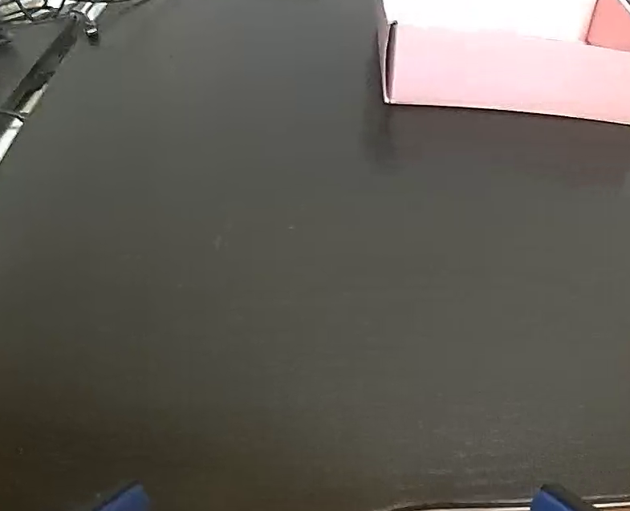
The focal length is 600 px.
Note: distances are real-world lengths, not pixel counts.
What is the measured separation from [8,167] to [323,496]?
0.279 m

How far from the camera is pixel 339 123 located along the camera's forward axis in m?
0.350

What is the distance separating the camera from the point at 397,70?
1.122 feet

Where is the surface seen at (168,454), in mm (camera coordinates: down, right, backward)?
(75, -57, -217)

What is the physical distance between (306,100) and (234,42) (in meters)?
0.101

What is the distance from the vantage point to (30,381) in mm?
239

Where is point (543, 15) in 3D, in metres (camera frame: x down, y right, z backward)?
(-0.191, 0.172, -0.415)

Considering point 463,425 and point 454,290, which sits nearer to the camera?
point 463,425

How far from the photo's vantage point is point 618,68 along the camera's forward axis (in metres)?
0.324

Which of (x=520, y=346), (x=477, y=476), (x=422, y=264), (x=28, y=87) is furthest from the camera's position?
(x=28, y=87)

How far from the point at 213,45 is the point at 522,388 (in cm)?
32.7

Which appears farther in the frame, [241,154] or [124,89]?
[124,89]

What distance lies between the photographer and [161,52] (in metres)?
0.420

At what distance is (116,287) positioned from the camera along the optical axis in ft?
0.892

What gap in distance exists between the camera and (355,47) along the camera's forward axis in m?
0.413

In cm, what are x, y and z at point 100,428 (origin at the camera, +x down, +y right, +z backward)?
(6.8, -8.7, -22.4)

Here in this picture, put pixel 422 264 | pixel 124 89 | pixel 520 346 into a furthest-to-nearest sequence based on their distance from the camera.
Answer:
pixel 124 89
pixel 422 264
pixel 520 346

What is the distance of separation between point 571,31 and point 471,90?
0.150 m

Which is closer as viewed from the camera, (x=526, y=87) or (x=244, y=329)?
(x=244, y=329)

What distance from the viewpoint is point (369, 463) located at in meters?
0.213

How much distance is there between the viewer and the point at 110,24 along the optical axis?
46.4 cm

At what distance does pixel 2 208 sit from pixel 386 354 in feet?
0.766

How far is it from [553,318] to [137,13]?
1.368 ft
